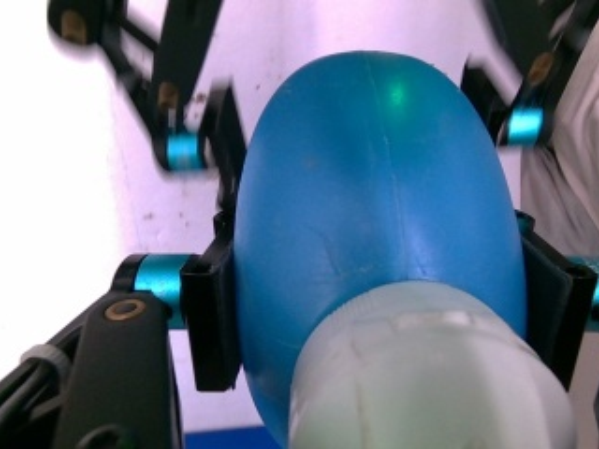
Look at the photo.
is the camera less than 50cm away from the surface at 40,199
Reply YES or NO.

YES

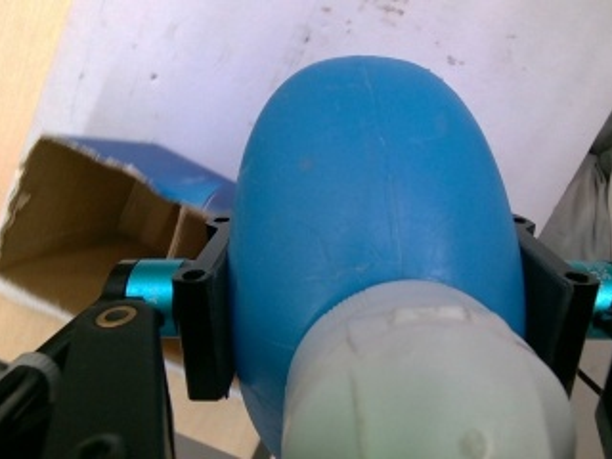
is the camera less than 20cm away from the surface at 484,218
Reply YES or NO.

YES

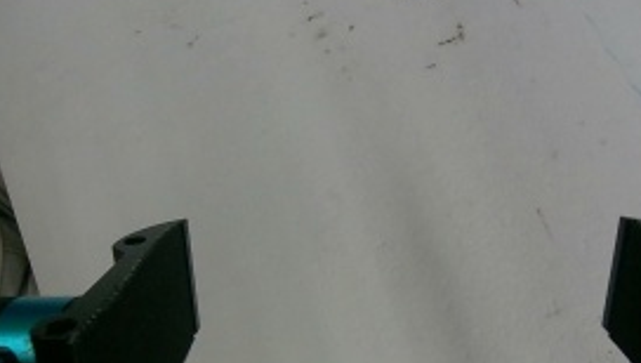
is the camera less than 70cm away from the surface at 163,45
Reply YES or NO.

YES

